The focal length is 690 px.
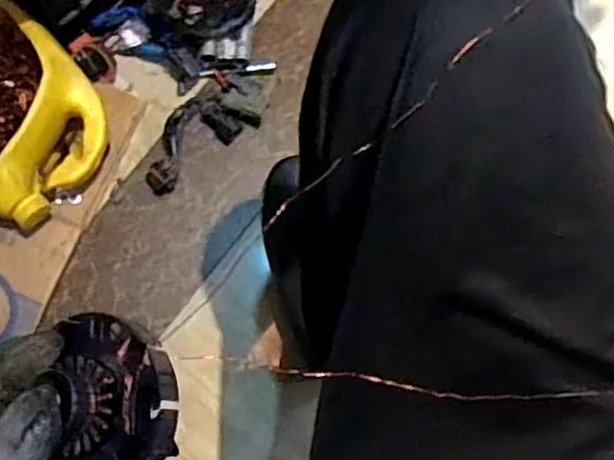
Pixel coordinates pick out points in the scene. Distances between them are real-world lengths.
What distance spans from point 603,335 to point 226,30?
595mm

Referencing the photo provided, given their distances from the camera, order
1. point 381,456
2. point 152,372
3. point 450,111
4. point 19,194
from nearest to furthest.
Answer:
point 152,372 → point 450,111 → point 381,456 → point 19,194

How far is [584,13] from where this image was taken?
0.89m

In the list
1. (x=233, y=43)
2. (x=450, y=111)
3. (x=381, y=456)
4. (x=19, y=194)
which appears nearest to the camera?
(x=450, y=111)

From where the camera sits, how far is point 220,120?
0.83 metres

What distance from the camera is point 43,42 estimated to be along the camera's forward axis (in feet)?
2.46

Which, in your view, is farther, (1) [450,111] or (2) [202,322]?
(2) [202,322]

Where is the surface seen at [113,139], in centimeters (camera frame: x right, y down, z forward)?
(-23.5, -11.1, 81.7)

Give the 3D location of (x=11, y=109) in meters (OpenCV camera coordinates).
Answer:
(-0.357, -0.147, 0.797)

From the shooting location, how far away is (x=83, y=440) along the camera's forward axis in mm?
261

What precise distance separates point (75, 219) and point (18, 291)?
10.8 cm

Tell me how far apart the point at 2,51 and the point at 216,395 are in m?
0.49

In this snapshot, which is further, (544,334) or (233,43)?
(233,43)

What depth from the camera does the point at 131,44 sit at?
0.87 meters

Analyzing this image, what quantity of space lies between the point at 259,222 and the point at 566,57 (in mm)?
495

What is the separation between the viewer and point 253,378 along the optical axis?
0.78 m

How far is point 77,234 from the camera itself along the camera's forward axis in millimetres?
791

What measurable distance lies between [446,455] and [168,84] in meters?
0.60

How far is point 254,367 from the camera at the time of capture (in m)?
0.78

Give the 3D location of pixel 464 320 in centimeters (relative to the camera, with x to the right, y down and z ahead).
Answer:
(7.8, 4.6, 35.9)

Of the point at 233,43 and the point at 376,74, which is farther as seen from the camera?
the point at 233,43

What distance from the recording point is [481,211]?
34.5 cm

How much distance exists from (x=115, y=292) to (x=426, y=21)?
1.811 feet
